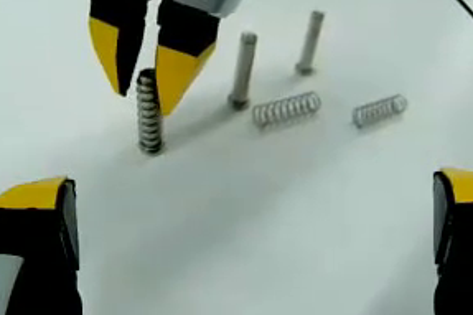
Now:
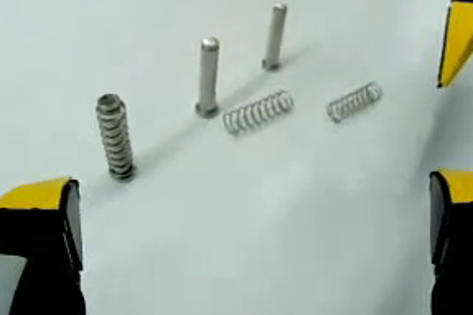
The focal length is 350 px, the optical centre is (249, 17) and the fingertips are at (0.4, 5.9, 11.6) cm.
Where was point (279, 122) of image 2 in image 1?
[305, 121]
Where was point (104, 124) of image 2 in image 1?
[142, 96]
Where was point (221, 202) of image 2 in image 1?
[242, 184]
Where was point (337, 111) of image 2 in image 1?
[361, 117]
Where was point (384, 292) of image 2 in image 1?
[389, 292]
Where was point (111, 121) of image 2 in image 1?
[149, 93]
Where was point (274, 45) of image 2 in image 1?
[308, 49]
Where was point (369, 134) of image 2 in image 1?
[390, 142]
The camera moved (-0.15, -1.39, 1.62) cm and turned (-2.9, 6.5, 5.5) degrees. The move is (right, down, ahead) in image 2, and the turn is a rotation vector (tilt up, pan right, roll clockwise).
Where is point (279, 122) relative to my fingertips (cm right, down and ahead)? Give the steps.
In image 1: (305, 121)
Lens distortion: small
Corrected for the turn = (305, 121) rotated by (2.9, -6.5, -5.5) degrees = (273, 97)
Parallax in y = 97 − 122 = -25 px
Pixels from centre = 97 − 17 = 80 px
Depth = (focal length × move down − pixels from centre × move ahead) / parallax = (350 × (-1.39) − 80 × 1.62) / (-25) = (-486.5 − 129.6) / (-25) = -616.1 / (-25) = 24.6 cm
Right of the camera ≈ 2.2 cm
Down from the camera ≈ 7.7 cm
Offset = (right, down, depth) − fingertips = (2.2, 7.7, 24.6) − (0.4, 5.9, 11.6) = (1.8, 1.8, 13.0) cm
Between the fingers? no
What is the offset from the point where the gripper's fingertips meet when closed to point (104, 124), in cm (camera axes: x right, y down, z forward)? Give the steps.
In image 1: (142, 96)
Lens distortion: too large to triangulate
Depth by eye ≈ 16.2 cm
Right of the camera ≈ -7.4 cm
Down from the camera ≈ 5.5 cm
Offset = (right, down, depth) − fingertips = (-7.4, 5.5, 16.2) − (0.4, 5.9, 11.6) = (-7.8, -0.4, 4.6) cm
Between the fingers? no
